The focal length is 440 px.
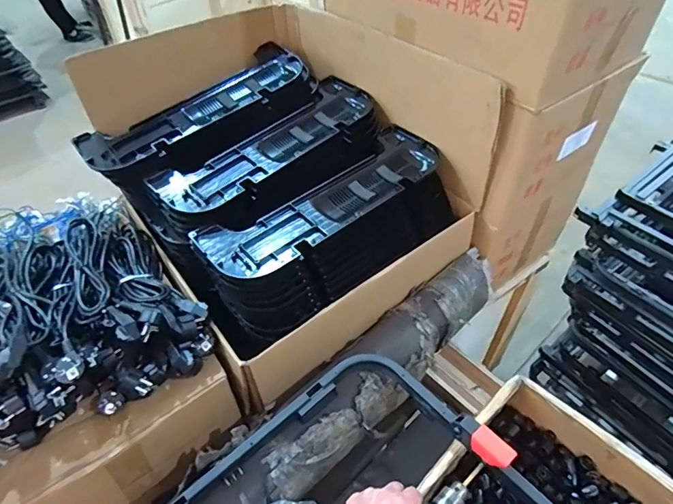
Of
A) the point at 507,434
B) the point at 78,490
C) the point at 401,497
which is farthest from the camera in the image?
the point at 507,434

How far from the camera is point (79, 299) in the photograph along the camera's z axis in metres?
0.690

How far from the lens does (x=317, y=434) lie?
660mm

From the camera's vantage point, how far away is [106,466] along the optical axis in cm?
60.4

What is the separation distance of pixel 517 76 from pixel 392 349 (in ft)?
1.590

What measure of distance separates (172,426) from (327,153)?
55.2cm

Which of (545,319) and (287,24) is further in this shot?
(545,319)

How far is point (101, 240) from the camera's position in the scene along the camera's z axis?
31.21 inches

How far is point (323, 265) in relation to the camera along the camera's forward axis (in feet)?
2.462

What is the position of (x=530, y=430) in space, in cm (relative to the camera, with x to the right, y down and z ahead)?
(32.9, 30.3, 75.2)

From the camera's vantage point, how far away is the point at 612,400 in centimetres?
135.0

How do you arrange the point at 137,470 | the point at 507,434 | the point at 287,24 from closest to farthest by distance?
the point at 137,470 → the point at 507,434 → the point at 287,24

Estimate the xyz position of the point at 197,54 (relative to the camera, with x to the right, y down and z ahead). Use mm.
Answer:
(-295, -417, 937)

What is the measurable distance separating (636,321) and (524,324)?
0.628 meters

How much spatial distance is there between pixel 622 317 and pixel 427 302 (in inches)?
28.05

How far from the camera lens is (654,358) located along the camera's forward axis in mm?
1141

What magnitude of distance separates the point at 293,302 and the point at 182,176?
1.051 feet

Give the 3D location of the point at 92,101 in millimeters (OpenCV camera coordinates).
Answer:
(-479, -297, 870)

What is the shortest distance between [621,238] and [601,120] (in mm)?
407

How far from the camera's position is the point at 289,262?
2.296 ft

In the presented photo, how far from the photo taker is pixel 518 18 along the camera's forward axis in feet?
2.078

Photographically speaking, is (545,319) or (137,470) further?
(545,319)

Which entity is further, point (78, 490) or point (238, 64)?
point (238, 64)
